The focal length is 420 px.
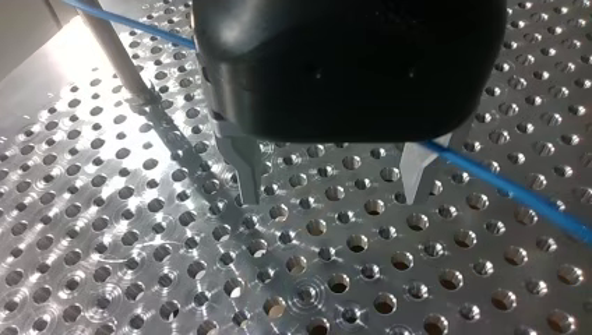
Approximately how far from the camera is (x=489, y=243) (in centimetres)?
17.8

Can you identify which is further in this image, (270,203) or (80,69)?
(80,69)

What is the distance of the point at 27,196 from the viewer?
0.755 feet

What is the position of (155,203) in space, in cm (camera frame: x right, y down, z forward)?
(-7.4, 1.1, 21.6)

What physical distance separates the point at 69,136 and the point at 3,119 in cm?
5.6

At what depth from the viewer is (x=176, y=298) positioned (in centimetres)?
18.4

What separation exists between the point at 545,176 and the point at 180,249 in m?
0.169

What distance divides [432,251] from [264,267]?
0.072 meters

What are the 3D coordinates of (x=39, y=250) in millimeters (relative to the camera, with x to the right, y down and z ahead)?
(-128, 34, 208)

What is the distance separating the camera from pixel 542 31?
9.68 inches

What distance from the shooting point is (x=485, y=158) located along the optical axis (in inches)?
7.94

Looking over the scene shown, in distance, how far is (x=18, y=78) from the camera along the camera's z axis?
293mm

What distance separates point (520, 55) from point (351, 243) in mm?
148

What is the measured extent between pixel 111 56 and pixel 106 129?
0.043m

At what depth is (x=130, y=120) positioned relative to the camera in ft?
0.828

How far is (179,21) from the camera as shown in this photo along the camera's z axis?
305mm

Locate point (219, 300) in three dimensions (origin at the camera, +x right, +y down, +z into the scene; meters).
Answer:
(-0.034, 0.051, 0.181)

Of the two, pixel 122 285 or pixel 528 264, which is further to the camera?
pixel 122 285

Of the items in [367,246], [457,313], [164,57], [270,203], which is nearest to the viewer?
[457,313]

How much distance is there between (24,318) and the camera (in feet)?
0.619

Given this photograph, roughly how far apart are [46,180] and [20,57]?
14.0 cm

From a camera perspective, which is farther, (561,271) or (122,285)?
(122,285)

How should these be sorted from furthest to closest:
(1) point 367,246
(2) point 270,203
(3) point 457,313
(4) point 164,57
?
(4) point 164,57, (2) point 270,203, (1) point 367,246, (3) point 457,313
